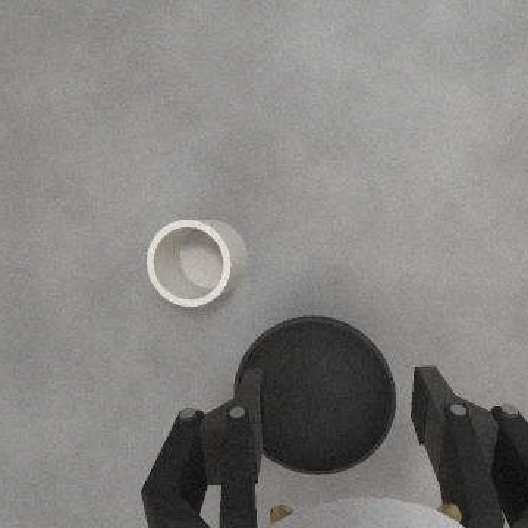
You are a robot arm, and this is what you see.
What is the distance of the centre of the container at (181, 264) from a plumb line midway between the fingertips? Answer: 8.9 centimetres
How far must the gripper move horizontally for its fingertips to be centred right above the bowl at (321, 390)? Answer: 3.1 centimetres
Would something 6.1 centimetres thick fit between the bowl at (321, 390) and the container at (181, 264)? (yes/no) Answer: no
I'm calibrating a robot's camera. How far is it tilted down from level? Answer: 77°
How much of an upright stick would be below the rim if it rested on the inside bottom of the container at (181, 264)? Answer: 3.4 centimetres
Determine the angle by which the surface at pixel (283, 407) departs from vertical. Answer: 56°
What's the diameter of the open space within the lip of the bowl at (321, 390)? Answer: 8.0 centimetres
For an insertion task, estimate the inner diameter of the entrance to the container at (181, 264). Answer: 3.7 centimetres
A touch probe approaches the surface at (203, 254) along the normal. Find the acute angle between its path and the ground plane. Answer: 90°
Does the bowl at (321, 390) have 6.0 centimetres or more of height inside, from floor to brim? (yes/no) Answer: no
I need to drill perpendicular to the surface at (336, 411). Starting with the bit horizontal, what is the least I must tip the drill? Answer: 61°
